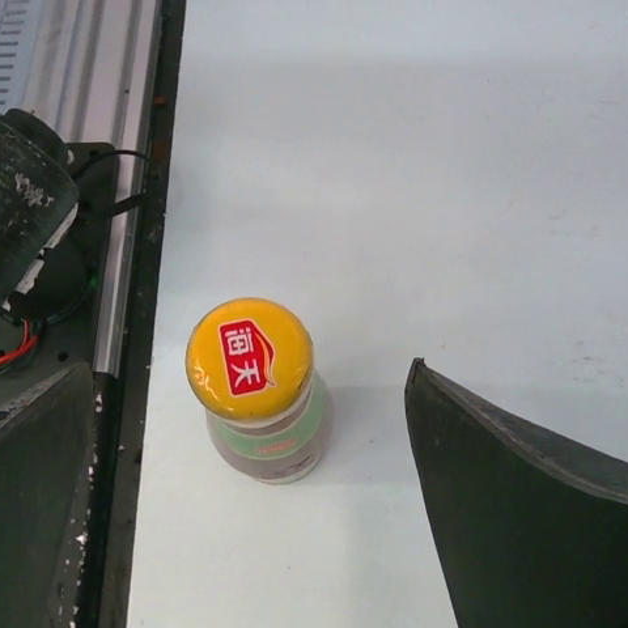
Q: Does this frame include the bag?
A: Nope
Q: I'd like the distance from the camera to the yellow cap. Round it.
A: It's roughly 14 cm from the lens.
